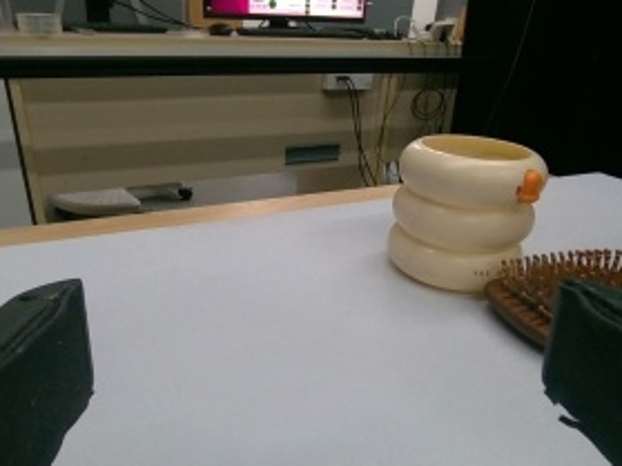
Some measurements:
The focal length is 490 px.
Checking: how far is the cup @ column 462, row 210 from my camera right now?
34.9 cm
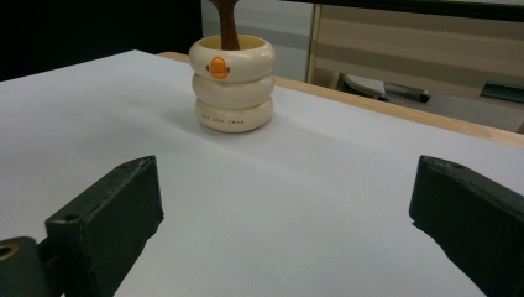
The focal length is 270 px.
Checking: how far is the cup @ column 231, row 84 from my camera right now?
29.7 cm
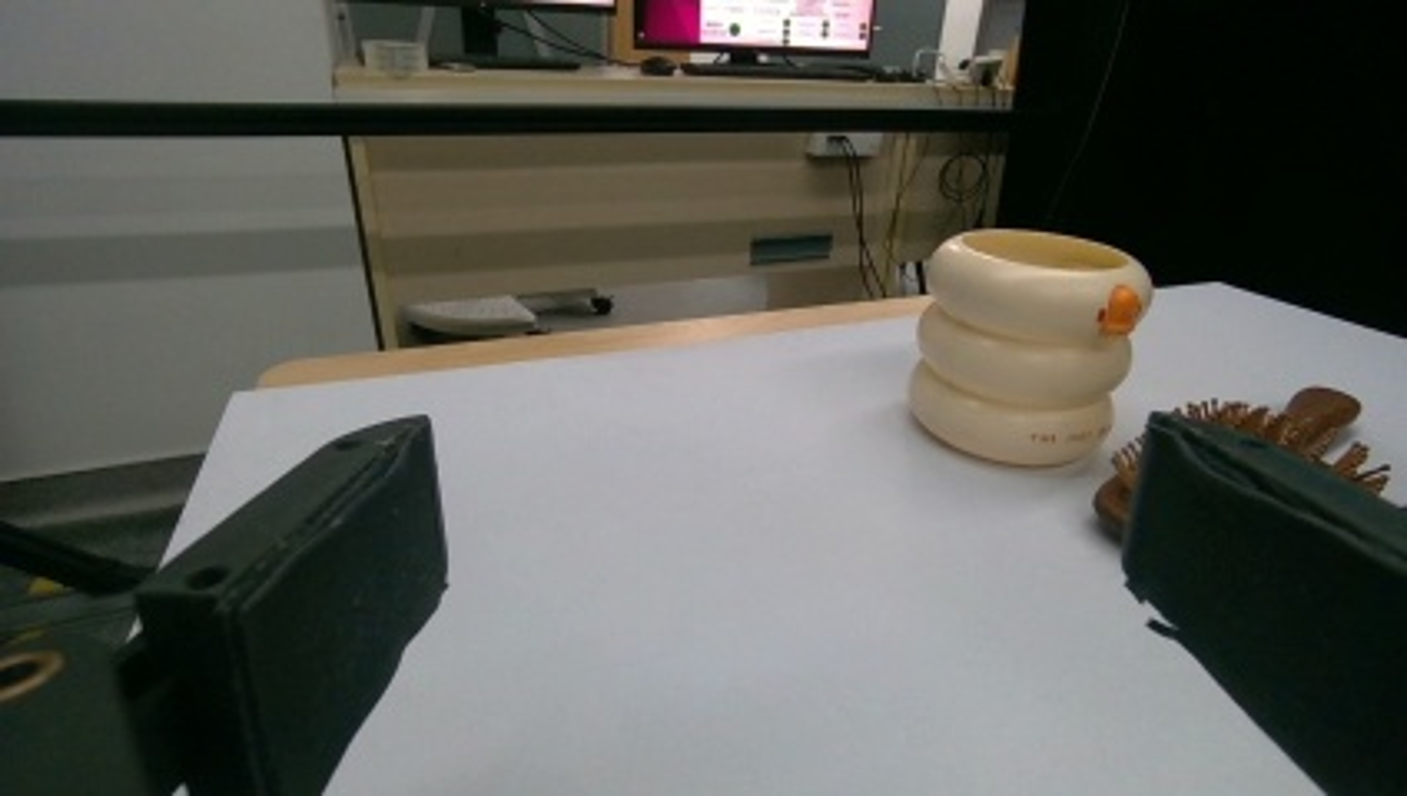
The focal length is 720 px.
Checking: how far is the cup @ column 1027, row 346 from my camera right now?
35.2 cm
